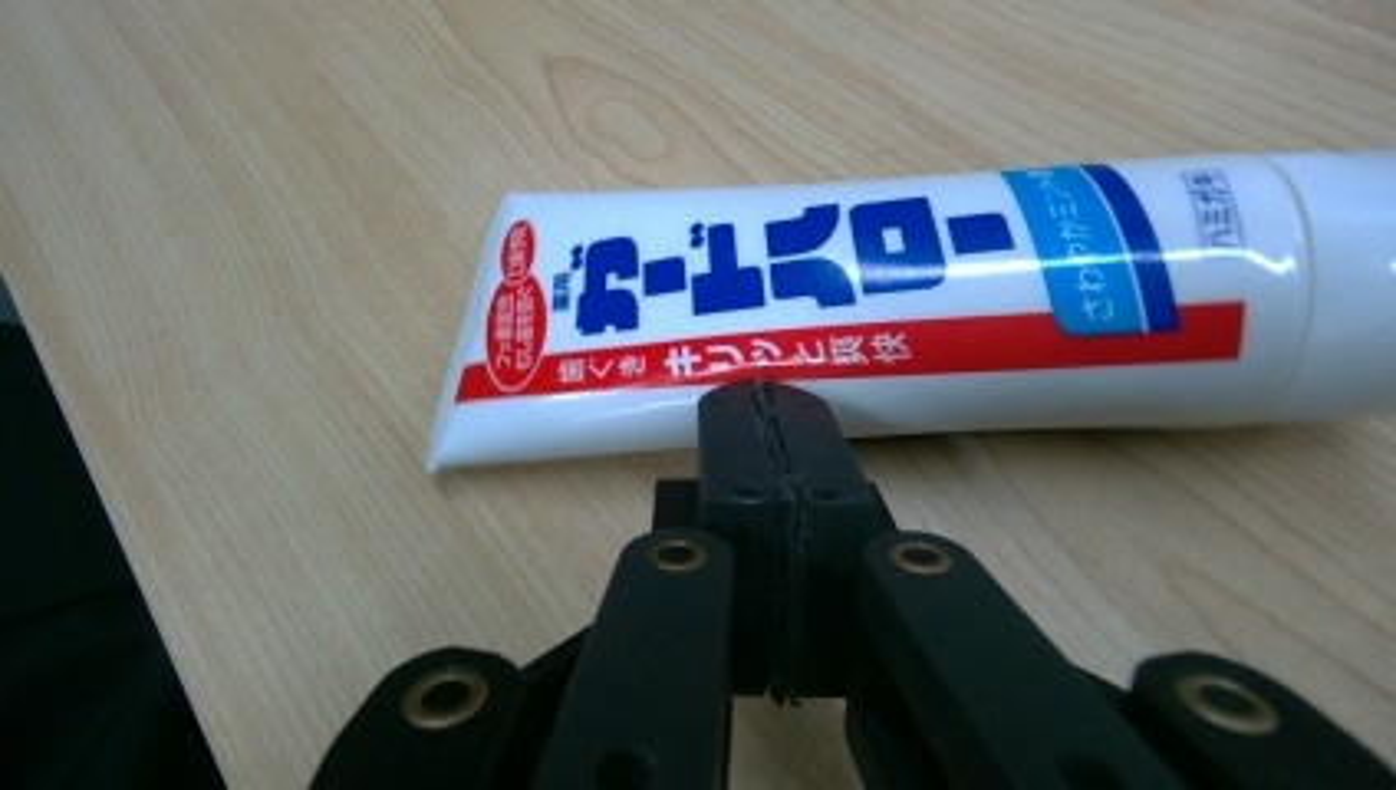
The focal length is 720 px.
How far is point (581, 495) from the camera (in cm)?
12.7
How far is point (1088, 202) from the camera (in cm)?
10.4
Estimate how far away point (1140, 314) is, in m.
0.100
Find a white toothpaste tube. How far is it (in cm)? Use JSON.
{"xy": [1127, 294], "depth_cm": 10.0}
